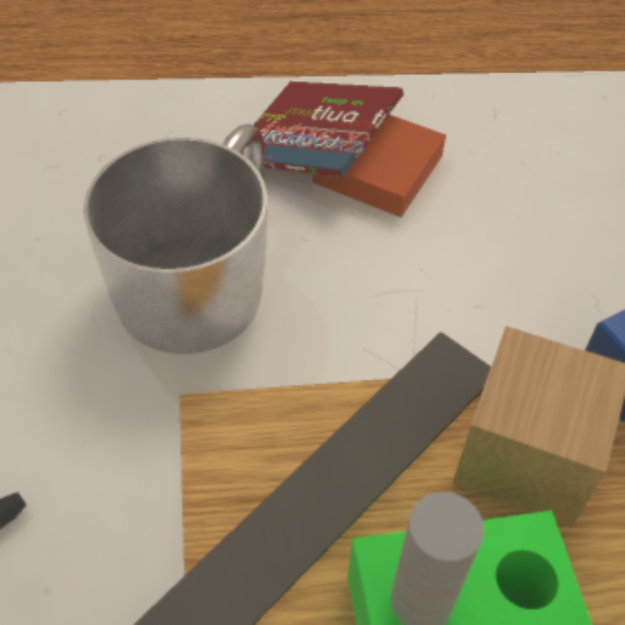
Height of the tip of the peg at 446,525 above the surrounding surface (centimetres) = 6.2
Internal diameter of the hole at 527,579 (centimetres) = 2.1
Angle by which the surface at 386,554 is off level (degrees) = 0
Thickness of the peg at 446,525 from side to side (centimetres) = 2.1
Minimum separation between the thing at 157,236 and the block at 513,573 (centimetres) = 11.9
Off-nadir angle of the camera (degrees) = 37
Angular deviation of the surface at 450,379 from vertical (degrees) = 90
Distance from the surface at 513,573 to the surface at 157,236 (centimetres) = 23.0
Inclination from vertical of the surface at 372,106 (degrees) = 72
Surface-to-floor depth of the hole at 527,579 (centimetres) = 3.5
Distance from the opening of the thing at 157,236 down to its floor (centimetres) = 6.3
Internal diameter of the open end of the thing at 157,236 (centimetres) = 7.5
